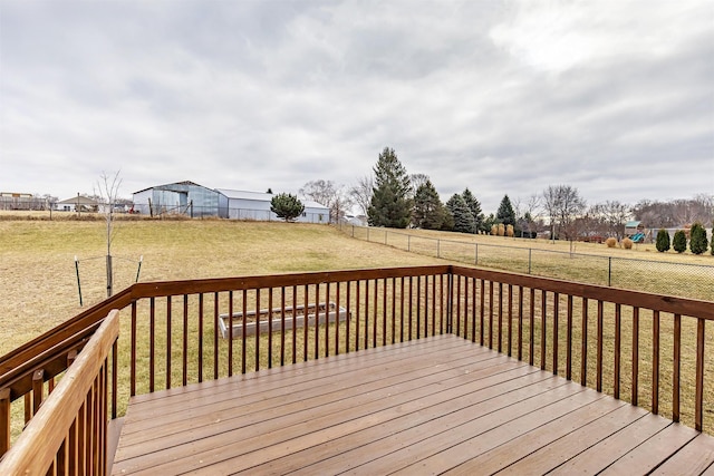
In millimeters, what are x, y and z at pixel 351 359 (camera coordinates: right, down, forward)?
(-48, 1151, 3031)

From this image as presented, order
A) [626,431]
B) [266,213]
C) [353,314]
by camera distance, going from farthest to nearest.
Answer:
1. [266,213]
2. [353,314]
3. [626,431]

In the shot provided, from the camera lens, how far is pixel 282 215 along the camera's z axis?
2536cm

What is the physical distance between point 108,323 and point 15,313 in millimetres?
6547

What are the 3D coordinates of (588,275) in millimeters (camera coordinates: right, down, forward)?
(6692, 1097, 9258)

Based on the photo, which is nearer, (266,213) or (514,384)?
(514,384)

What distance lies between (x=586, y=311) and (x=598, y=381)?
1.69 ft

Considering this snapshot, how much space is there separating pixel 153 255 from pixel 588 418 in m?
12.7

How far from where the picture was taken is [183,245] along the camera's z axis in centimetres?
1345

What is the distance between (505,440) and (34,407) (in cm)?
216

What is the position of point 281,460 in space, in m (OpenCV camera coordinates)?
(-0.40, 1.18, 1.70)

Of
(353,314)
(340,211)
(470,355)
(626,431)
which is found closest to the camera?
(626,431)

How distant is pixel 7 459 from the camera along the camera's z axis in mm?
523

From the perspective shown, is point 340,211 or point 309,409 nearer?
point 309,409

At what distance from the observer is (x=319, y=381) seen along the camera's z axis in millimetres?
2578

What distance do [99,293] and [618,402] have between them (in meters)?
8.87

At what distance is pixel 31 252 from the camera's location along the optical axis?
35.8ft

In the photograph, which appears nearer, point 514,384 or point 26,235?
point 514,384

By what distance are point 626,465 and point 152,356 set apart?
9.96ft

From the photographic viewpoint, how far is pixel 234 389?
96.4 inches

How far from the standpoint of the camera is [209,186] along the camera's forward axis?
27594 millimetres

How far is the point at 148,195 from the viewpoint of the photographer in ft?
84.6

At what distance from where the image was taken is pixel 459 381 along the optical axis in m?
2.60
